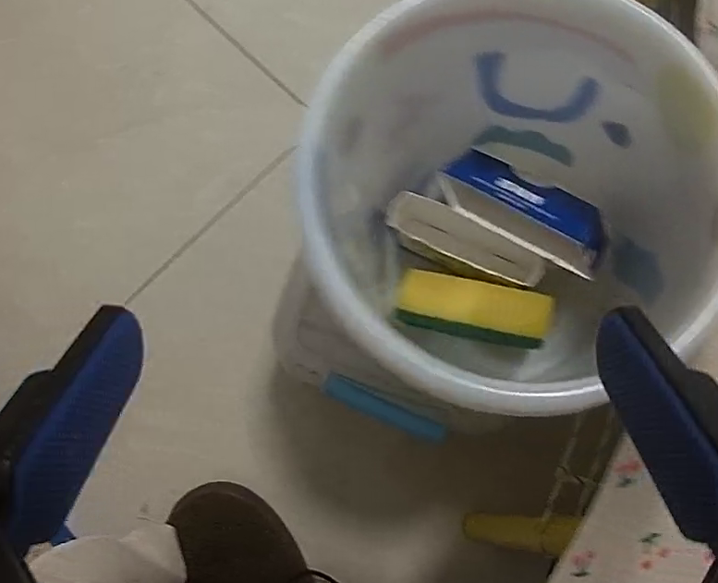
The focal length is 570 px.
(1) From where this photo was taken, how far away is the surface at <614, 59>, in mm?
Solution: 236
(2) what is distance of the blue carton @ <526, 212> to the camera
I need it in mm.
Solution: 299
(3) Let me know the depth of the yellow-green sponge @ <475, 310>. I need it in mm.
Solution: 310
